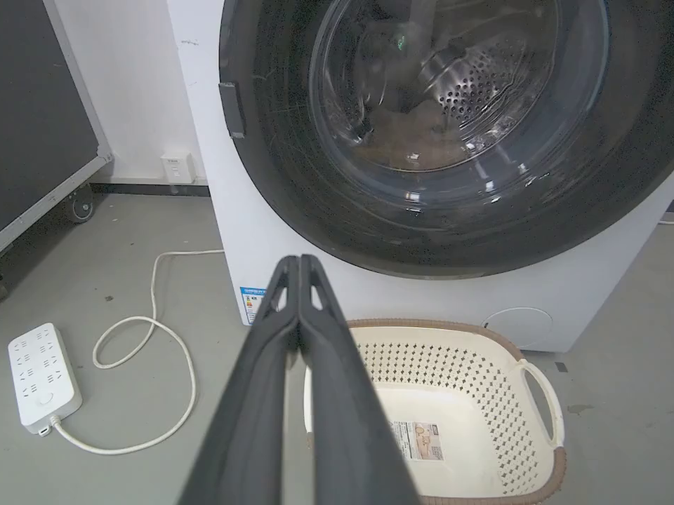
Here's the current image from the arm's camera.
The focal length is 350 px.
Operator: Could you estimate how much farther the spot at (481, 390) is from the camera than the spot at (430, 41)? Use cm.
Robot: 20.0 centimetres
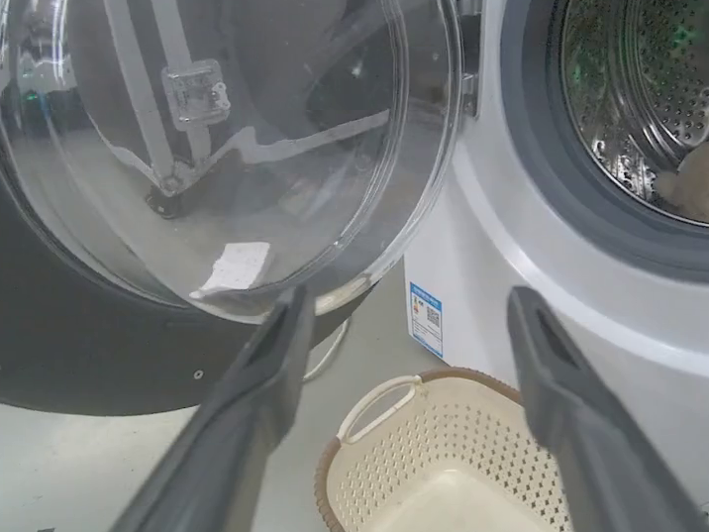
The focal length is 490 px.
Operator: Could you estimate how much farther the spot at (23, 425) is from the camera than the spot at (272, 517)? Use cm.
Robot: 16.9 centimetres
